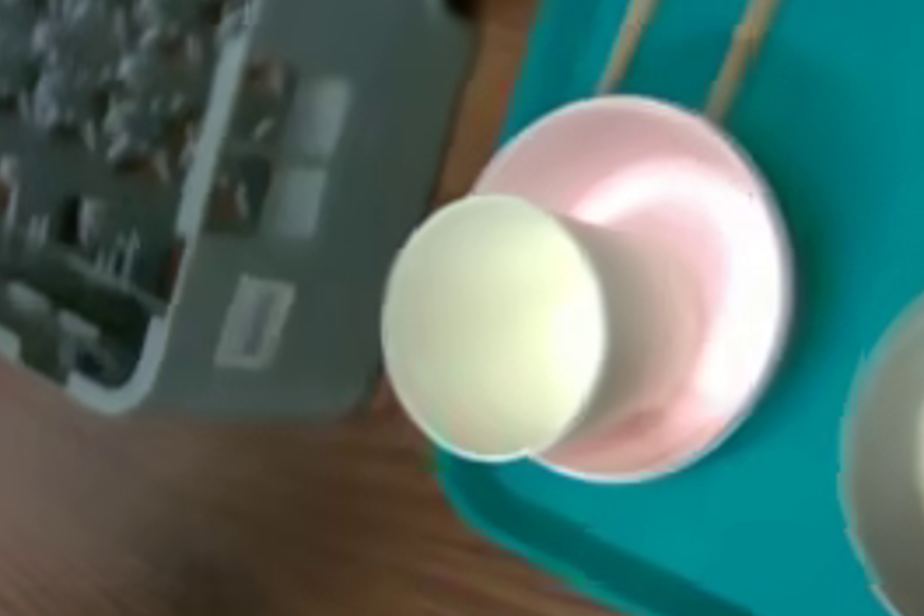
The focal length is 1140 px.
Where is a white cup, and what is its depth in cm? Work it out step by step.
Position in the image: (544, 323)
Edge pixels: (388, 292), (673, 390)
Size in the image = sqrt((673 - 388)^2 + (390 - 292)^2) = 301 px
Real size: about 9.0 cm
Depth = focal length * real size / size in the image = 1140 * 9.0 / 301 = 34.1 cm
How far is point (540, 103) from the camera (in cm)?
41.5
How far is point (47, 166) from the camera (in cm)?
53.3
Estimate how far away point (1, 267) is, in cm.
49.7
